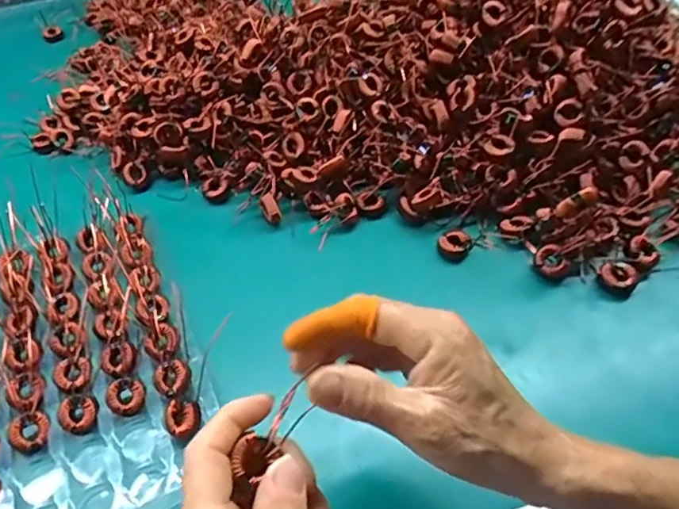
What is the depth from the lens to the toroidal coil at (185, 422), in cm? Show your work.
Opposite edges: (182, 398), (182, 440)
Actual size across the view ≈ 2.8 cm
Apparent size = 440 - 398 = 42 px
Focal length ≈ 570 px
Distance = focal length * actual size / apparent size = 570 * 2.8 / 42 = 38.0 cm
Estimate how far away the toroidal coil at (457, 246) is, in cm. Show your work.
Opposite edges: (436, 245), (473, 245)
Actual size across the view ≈ 3.1 cm
Apparent size = 473 - 436 = 37 px
Distance = focal length * actual size / apparent size = 570 * 3.1 / 37 = 47.8 cm
